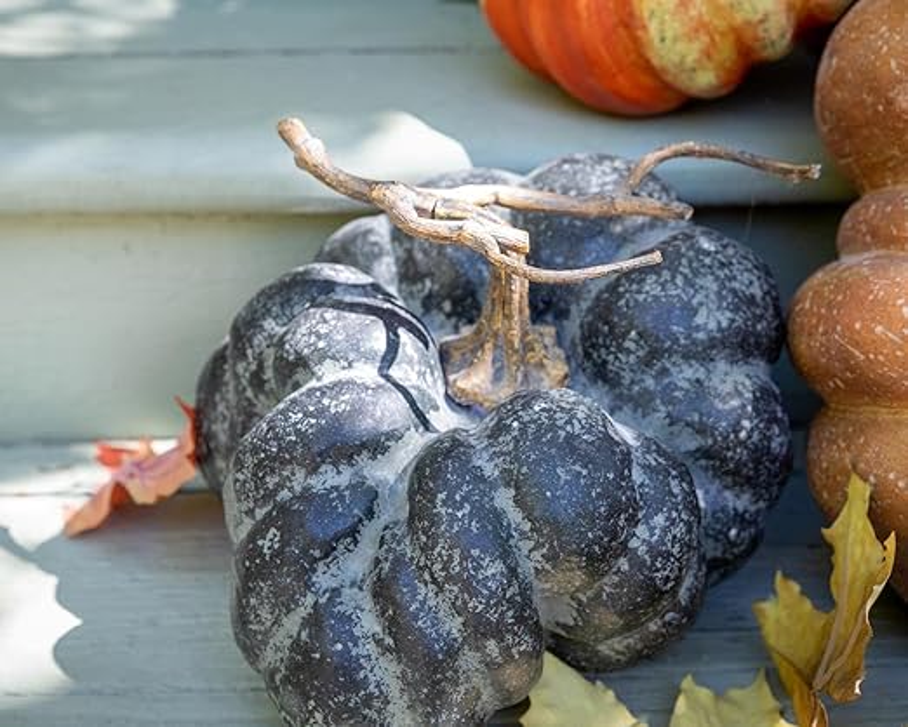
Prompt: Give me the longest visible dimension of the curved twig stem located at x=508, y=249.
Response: 0.164 m

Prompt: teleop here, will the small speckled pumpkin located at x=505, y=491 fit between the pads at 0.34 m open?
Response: yes

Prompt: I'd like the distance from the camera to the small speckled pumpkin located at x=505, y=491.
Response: 0.671 m

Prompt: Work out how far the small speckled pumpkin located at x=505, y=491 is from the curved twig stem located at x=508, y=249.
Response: 0.075 m

